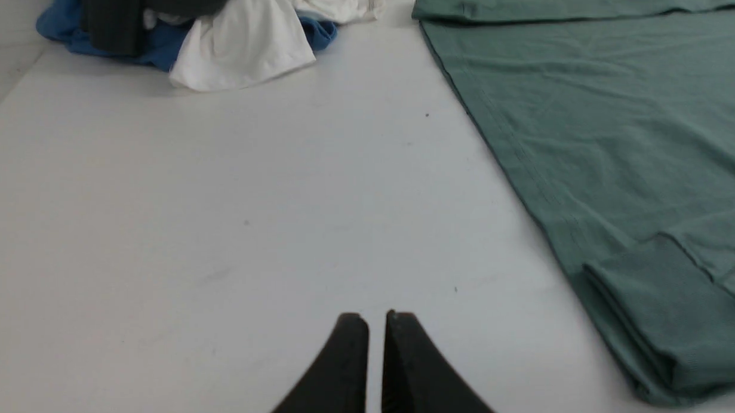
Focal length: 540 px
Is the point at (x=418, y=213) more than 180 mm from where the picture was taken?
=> yes
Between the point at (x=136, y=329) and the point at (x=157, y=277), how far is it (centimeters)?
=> roughly 4.0 cm
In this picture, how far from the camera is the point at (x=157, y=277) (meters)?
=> roughly 0.333 m
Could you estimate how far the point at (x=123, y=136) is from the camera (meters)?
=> roughly 0.472 m
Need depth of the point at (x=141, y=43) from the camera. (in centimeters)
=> roughly 58.0 cm
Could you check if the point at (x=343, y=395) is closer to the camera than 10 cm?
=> yes
